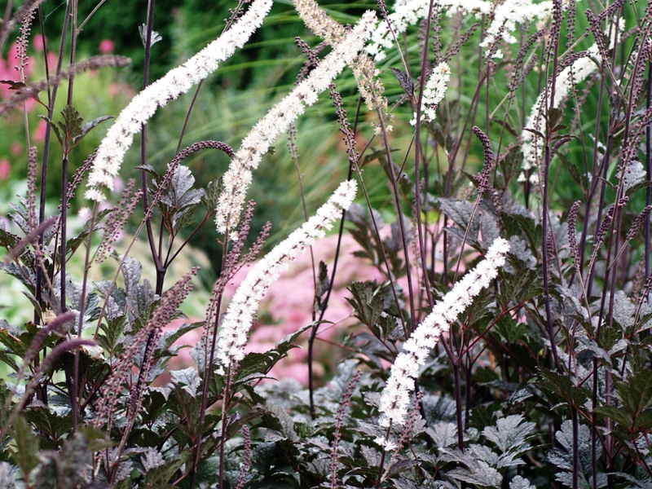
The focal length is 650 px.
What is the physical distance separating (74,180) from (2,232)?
14 centimetres

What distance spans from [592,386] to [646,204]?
43 centimetres

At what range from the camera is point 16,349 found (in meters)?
1.04

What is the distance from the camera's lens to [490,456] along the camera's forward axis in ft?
3.64

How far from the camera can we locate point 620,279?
2090mm

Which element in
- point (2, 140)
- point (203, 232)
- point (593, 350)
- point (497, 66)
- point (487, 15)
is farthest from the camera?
point (2, 140)

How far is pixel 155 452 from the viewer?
1055 millimetres

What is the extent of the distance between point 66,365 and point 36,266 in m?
0.18

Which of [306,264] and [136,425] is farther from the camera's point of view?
[306,264]

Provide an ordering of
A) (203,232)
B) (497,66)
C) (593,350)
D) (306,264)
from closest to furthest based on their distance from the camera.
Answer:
(593,350) < (497,66) < (306,264) < (203,232)

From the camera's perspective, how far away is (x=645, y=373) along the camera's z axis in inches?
35.5

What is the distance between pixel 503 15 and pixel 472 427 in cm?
88

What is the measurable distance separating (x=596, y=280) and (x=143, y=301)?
162 cm

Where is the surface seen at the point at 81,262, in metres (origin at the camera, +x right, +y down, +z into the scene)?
(-1.74, 0.12, 4.63)

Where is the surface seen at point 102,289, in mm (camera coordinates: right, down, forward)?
(-432, 87, 1257)

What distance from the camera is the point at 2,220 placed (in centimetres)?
117

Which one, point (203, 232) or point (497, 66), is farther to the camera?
point (203, 232)

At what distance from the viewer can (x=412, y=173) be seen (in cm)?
320

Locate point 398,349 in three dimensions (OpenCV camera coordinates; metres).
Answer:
(0.16, 0.24, 1.47)

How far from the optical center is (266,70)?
7.10 meters

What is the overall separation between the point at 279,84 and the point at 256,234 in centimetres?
183

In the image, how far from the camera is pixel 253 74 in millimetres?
7684

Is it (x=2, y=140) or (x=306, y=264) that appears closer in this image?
(x=306, y=264)
